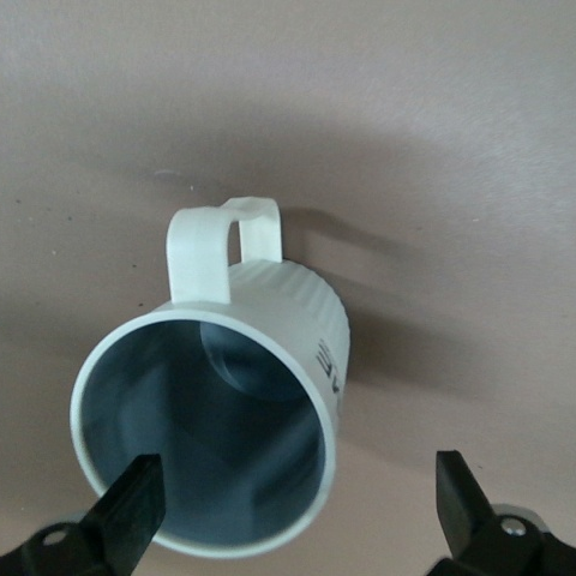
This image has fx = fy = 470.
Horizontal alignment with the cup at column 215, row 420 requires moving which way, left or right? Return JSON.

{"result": "left"}

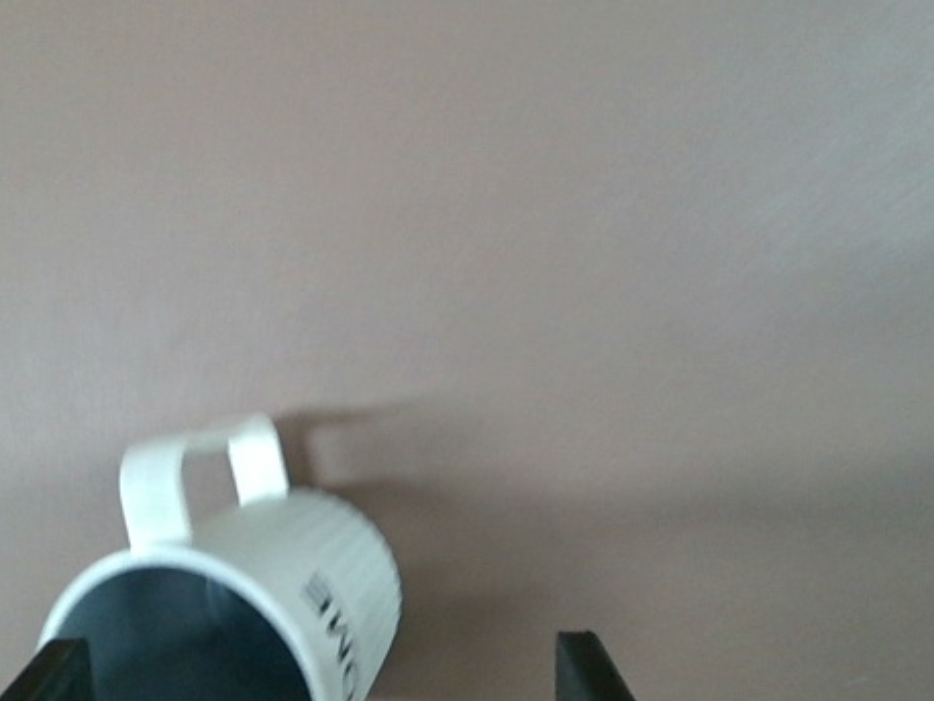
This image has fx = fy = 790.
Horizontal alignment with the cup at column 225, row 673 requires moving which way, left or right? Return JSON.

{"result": "left"}

